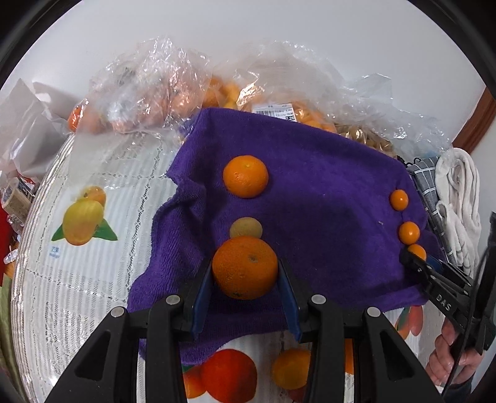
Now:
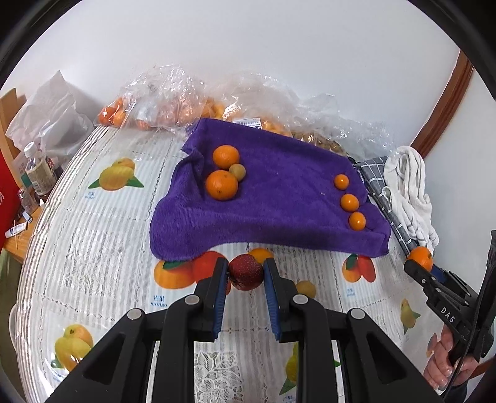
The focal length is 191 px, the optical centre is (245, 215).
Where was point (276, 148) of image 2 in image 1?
[317, 150]
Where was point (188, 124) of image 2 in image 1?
[183, 119]
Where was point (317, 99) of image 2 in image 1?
[367, 80]
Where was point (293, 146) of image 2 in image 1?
[340, 148]
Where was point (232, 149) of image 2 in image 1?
[254, 164]
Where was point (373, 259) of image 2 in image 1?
[423, 307]
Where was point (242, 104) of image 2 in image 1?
[265, 84]
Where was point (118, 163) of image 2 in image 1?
[84, 197]
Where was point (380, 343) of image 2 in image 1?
on the gripper
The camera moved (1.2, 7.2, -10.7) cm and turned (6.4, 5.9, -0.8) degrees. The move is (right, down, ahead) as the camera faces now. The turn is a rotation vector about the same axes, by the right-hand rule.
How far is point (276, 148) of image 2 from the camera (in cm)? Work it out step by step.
Match in image 1: (317, 150)
Lens distortion: too large to triangulate
Estimated depth: about 34.8 cm
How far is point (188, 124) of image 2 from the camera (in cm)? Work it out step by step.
Match in image 1: (183, 119)
Lens distortion: too large to triangulate
Estimated depth: about 29.8 cm
